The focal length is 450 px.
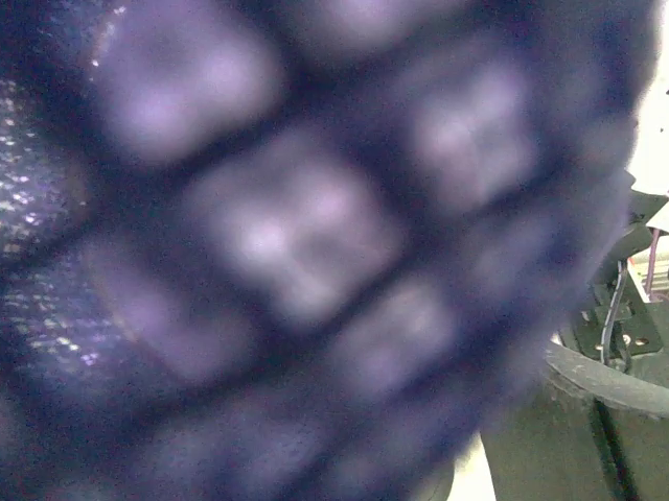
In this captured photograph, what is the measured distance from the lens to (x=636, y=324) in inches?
15.90

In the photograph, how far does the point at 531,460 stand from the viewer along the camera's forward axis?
89 millimetres

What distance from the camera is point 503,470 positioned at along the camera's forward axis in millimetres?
108

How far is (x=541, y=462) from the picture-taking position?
83 mm

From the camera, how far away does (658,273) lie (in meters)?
0.43

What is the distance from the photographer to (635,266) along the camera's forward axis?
449 mm

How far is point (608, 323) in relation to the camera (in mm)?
411

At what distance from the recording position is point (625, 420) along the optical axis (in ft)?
0.19

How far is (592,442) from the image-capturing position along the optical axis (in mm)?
65
